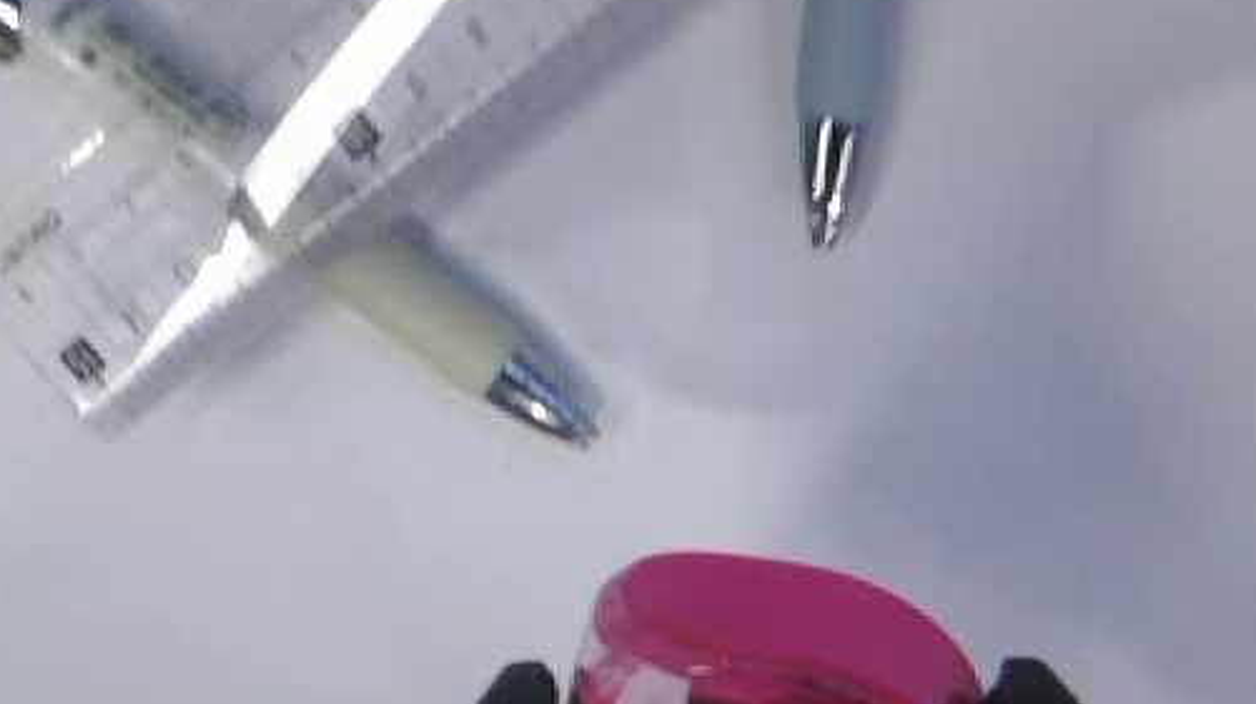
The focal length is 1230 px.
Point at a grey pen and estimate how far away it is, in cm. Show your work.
Position in the image: (836, 43)
Edge pixels: (799, 57), (886, 67)
Size in the image = √((886 − 799)² + (67 − 57)²) = 88 px
True size ≈ 1.1 cm
Distance from the camera = focal length × true size / size in the image = 1230 × 1.1 / 88 = 15.4 cm
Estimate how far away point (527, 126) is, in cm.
16.6
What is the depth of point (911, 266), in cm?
17.0
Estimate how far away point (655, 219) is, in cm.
17.0
